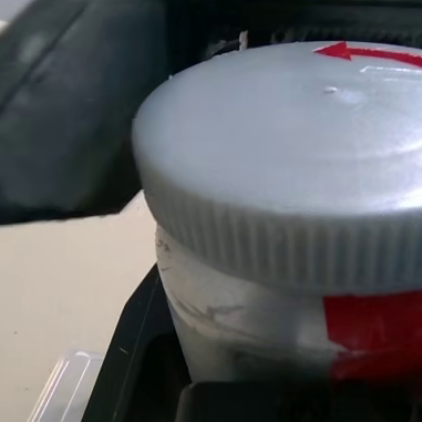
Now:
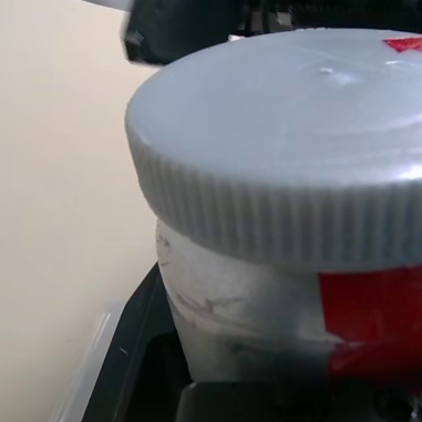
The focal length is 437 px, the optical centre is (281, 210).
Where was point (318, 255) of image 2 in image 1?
moved
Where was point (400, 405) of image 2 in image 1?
on the gripper
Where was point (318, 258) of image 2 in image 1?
moved
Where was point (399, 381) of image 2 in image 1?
on the gripper
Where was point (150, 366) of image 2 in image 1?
on the gripper
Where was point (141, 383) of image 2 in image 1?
on the gripper
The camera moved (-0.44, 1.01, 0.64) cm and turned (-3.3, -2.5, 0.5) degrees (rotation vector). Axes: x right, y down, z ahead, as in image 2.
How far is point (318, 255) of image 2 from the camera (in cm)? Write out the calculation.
Same point in image 1: it moved, so can't triangulate
Depth ≈ 5.9 cm
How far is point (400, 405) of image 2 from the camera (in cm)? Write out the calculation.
Same point in image 1: it moves with the camera, so can't triangulate
Depth ≈ 6.2 cm
